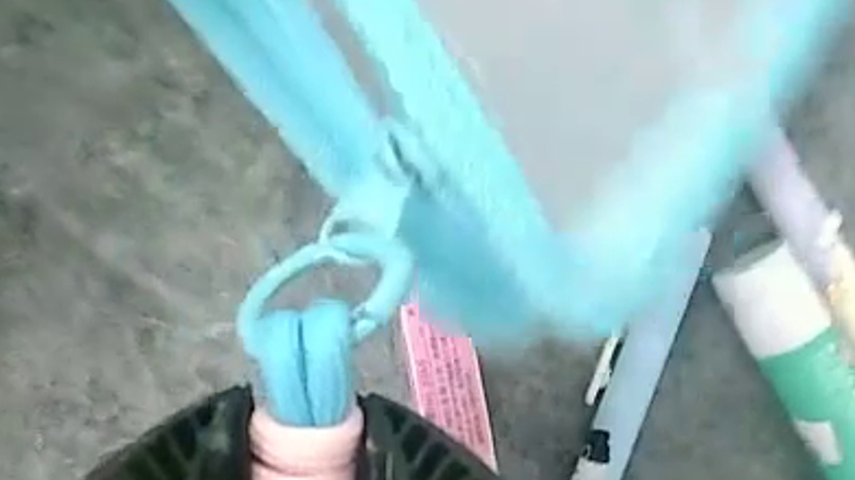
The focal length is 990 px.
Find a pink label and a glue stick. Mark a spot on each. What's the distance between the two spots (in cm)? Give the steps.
Pink label: at (448, 382), depth: about 22.0 cm
Glue stick: at (821, 432), depth: about 23.7 cm
Gap across the image: about 9.1 cm
Depth gap = 23.7 - 22.0 = 1.7 cm
Straight-line distance = sqrt(gap across the image^2 + depth gap^2) = sqrt(9.1^2 + 1.7^2) = 9.3 cm
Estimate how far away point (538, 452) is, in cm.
23.9
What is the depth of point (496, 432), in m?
0.238
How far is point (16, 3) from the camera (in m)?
0.230
